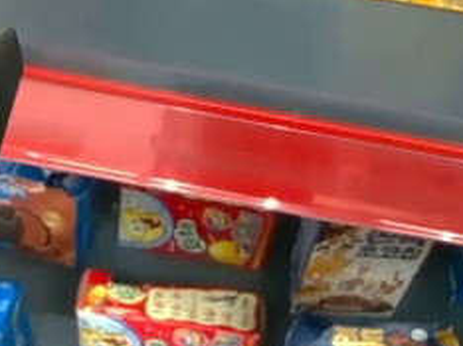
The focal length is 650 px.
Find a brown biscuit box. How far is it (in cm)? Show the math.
Pixel: (355, 263)
Edges: (294, 263), (409, 280)
Apparent span = √((409 − 294)² + (280 − 263)²) = 116 px
Actual span ≈ 10.7 cm
Depth = focal length × actual span ÷ apparent span = 650 × 10.7 ÷ 116 = 60.0 cm
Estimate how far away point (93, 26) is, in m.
0.262
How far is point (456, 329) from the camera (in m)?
0.629
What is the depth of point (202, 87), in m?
0.247
